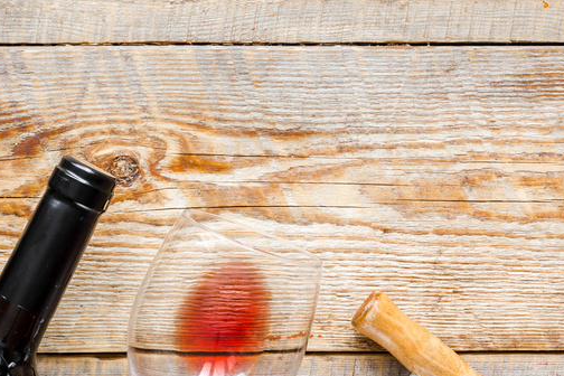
The width across the bottle neck located at <37, 272> works out to three centimetres.
From where the picture was taken, the bottle neck located at <37, 272> is about forty centimetres away.
